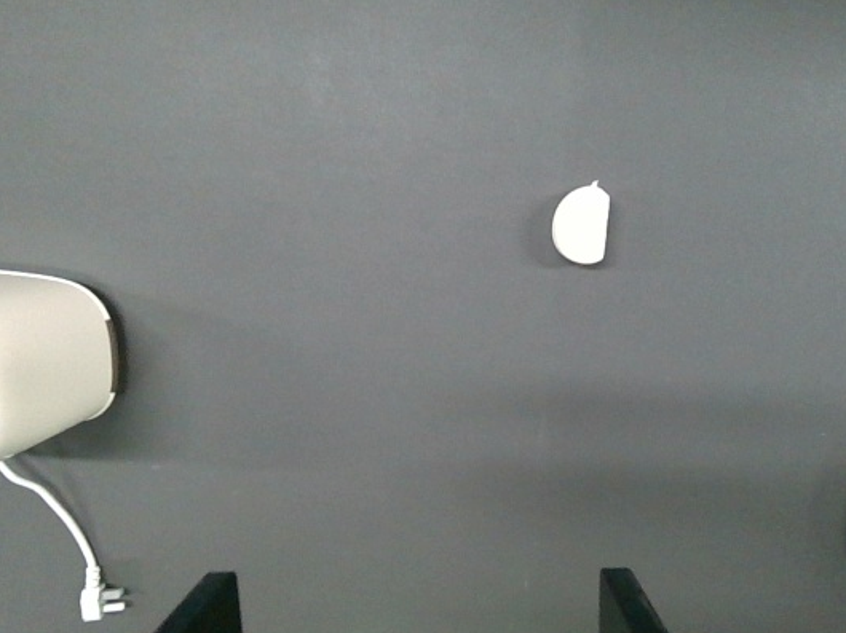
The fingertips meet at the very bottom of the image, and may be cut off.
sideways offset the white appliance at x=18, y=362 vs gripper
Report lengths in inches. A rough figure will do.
left: 12 in
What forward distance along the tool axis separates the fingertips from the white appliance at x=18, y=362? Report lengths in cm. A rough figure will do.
29 cm
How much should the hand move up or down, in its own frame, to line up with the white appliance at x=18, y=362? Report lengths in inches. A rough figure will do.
up: 2 in
